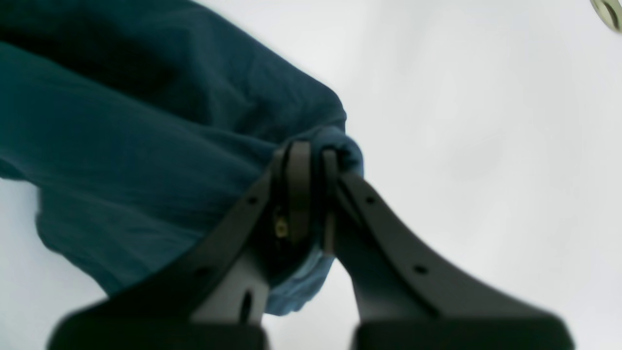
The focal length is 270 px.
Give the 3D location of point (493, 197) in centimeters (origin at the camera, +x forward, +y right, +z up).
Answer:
(23.4, 16.0, -1.9)

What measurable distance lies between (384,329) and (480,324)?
13mm

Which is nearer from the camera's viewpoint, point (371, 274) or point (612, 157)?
point (371, 274)

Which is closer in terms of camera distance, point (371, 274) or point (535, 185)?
point (371, 274)

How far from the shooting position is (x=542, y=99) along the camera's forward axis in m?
0.241

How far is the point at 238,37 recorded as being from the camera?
0.185 meters

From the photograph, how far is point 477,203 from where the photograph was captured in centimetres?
23.3

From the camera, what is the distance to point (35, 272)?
0.674 ft

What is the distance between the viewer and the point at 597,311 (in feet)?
0.764

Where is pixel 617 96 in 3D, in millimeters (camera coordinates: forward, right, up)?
(245, 288, 74)

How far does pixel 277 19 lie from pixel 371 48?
3.38 inches

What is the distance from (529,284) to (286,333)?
213mm

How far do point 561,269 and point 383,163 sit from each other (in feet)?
0.608

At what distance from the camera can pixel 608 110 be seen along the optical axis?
0.244 meters

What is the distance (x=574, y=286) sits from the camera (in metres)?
0.233

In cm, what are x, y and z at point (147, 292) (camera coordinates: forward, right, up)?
(5.0, -3.1, -2.2)

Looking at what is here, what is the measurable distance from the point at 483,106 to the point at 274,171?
225 mm

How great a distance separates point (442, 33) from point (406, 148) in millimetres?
110

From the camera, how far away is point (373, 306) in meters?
0.072

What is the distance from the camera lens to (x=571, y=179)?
0.238 metres
